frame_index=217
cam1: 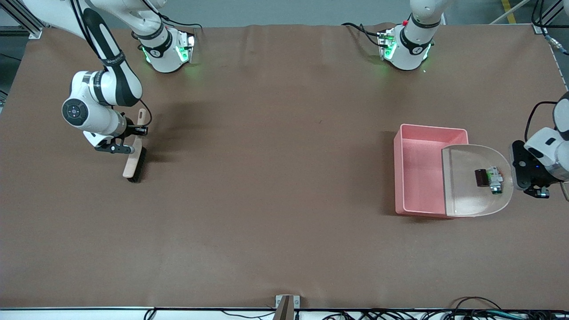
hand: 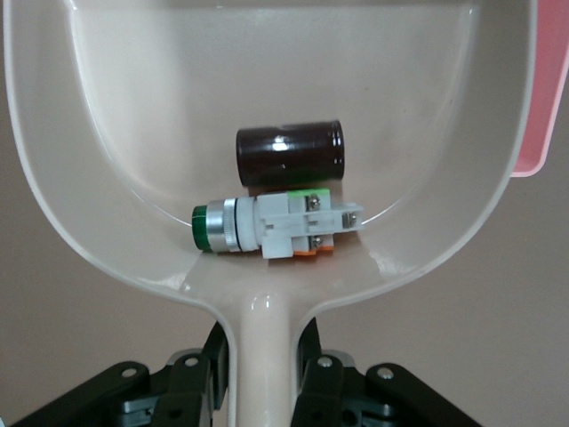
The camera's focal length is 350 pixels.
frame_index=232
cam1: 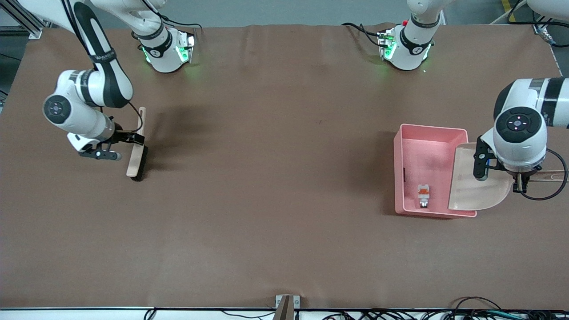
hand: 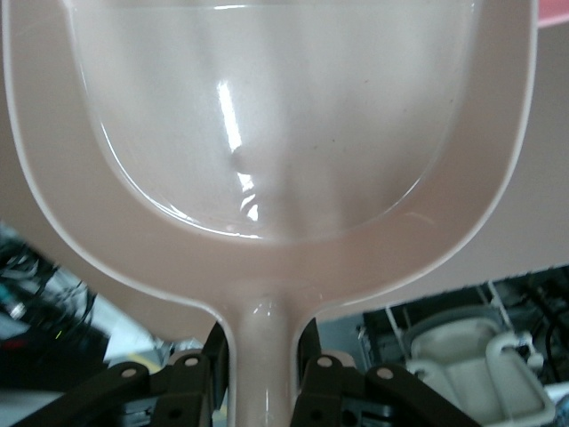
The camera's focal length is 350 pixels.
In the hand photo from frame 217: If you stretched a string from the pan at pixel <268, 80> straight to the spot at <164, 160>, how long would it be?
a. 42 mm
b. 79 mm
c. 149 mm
b
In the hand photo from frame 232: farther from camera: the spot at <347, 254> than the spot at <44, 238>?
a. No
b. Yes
a
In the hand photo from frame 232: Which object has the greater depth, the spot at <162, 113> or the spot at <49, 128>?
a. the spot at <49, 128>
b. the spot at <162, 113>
b
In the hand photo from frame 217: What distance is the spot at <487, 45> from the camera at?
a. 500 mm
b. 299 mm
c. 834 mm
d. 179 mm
d
